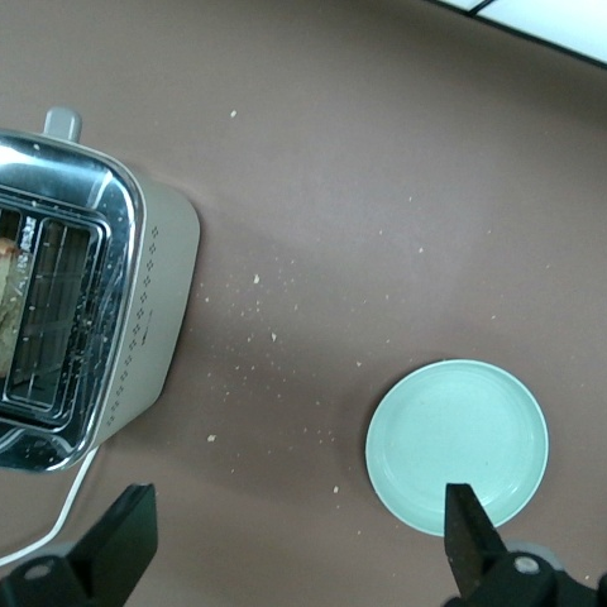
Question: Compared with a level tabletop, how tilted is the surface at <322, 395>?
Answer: Around 0°

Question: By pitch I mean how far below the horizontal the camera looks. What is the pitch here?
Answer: Around 85°

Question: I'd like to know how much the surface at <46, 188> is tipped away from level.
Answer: Around 3°

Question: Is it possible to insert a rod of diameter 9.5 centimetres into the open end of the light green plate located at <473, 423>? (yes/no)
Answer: Yes

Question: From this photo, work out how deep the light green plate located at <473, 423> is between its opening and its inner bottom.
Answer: Around 1.2 centimetres

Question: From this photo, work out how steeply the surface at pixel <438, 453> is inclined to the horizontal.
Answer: Around 1°

